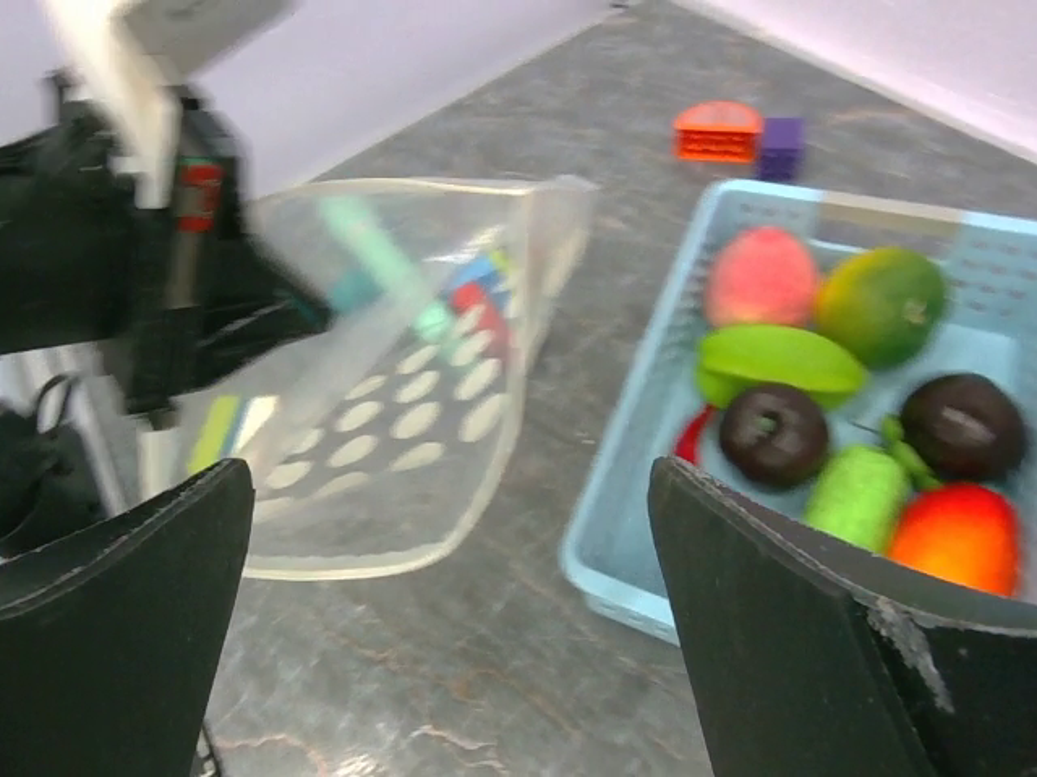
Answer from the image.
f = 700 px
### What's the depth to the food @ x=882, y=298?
40.0 centimetres

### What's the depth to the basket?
42.1 centimetres

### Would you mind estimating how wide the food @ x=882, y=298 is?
6.5 centimetres

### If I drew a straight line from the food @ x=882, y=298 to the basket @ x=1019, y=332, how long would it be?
10.1 centimetres

